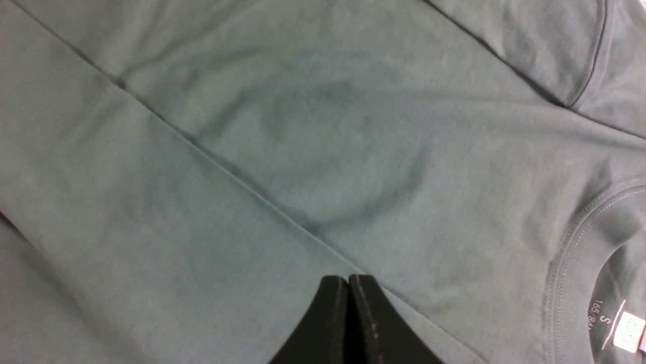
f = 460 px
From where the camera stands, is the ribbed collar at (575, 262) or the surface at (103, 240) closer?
surface at (103, 240)
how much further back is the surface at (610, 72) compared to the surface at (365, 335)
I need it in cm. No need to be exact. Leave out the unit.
19
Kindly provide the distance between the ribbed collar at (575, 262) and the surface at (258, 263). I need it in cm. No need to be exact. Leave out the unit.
18
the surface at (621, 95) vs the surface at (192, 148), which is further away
surface at (621, 95)
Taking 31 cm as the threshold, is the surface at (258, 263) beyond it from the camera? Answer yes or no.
No.
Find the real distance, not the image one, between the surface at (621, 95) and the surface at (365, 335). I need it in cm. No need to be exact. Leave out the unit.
27
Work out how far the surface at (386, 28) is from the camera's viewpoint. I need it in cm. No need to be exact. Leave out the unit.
26
